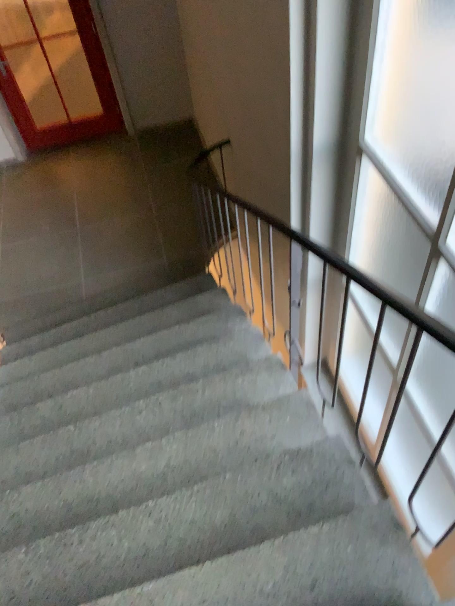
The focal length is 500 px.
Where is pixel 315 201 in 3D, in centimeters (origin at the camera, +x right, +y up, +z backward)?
(43, 46, -244)

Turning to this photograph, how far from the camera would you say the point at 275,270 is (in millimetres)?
3490

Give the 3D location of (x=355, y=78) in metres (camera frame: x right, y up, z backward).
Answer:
(0.51, 0.87, -1.99)

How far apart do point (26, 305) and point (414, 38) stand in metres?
3.42

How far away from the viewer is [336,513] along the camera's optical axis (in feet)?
5.46

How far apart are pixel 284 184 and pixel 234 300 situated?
839 millimetres

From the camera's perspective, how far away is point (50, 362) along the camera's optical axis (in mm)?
3123

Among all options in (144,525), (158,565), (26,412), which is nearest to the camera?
(158,565)

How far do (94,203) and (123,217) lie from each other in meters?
0.39

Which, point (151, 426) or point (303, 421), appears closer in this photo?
point (303, 421)

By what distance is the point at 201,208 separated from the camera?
11.4 feet

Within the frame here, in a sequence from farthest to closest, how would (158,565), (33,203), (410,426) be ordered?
(33,203), (410,426), (158,565)

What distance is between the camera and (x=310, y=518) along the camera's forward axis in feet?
5.48

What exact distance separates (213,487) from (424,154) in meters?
1.42

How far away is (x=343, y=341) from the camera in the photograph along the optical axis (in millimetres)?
2191

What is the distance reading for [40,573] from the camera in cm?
172

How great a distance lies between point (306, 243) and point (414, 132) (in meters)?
0.70

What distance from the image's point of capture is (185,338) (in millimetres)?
2865

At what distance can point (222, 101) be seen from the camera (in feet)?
11.8

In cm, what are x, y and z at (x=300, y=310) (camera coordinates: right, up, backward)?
(45, -8, -303)

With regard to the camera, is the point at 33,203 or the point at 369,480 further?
the point at 33,203

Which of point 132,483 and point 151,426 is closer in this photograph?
point 132,483

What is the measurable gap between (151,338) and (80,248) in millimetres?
1929
